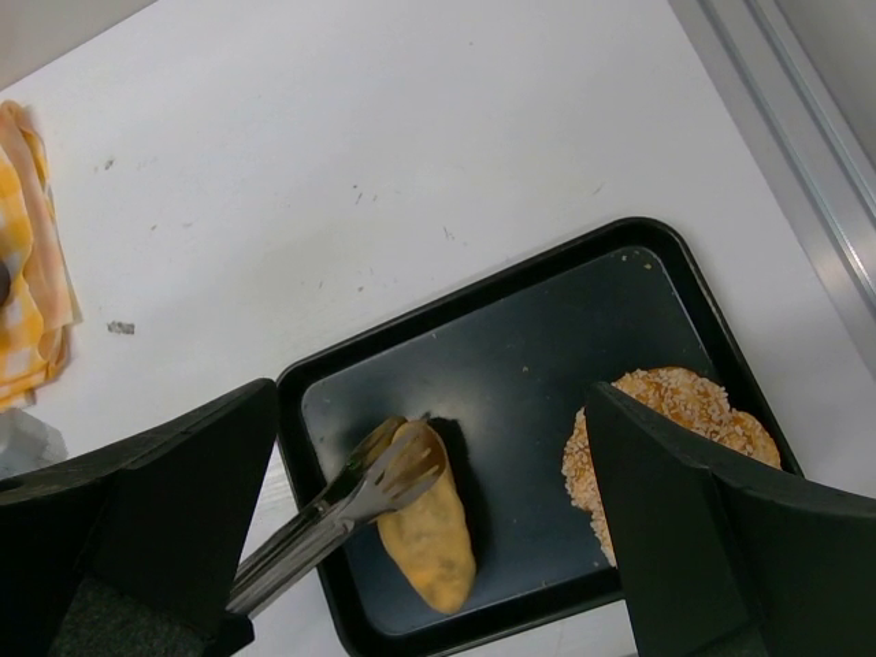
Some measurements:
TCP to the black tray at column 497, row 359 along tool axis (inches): 6.5
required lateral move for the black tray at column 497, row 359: right
